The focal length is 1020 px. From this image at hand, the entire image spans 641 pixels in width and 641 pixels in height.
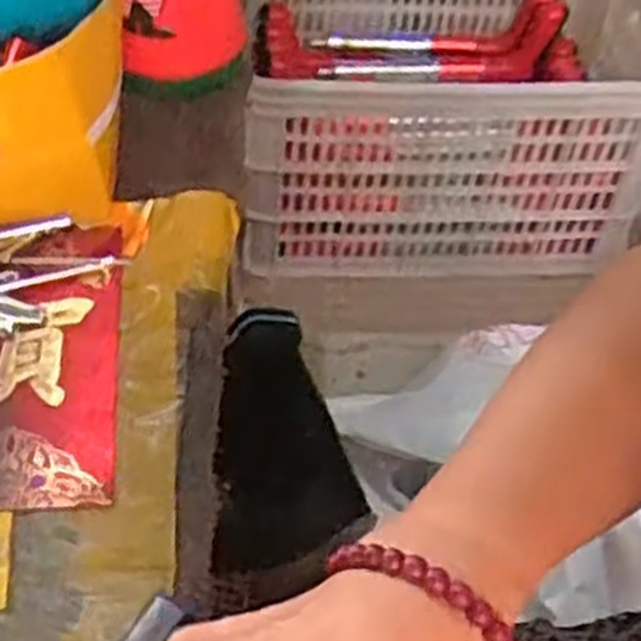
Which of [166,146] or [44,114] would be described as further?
[166,146]

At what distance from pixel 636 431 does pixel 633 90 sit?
33.21 inches

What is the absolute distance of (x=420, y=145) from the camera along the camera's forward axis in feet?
3.95

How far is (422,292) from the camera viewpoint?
1349mm

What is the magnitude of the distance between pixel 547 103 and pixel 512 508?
0.89 m

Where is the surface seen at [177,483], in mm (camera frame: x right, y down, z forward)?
(-60, 69, 426)

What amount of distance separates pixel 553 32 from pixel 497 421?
114.9cm

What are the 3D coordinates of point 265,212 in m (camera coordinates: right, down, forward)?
(-0.066, -0.128, 1.232)

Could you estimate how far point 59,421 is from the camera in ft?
1.46

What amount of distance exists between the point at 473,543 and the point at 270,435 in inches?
20.97

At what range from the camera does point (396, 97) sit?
3.738ft

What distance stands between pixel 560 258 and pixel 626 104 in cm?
23.2

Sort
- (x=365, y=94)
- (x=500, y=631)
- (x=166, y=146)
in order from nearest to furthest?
(x=500, y=631) < (x=166, y=146) < (x=365, y=94)

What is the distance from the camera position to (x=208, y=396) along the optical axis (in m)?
0.46

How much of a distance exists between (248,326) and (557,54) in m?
0.74

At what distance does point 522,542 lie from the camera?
31.5 centimetres

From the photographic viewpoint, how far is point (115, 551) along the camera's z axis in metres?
0.40

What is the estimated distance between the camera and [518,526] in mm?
318

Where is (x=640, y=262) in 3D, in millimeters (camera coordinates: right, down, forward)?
(131, -23, 424)

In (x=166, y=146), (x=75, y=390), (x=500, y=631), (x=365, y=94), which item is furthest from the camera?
(x=365, y=94)

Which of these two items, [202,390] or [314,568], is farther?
[314,568]

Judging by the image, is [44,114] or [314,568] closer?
[44,114]

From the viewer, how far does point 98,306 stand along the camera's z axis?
0.49 m
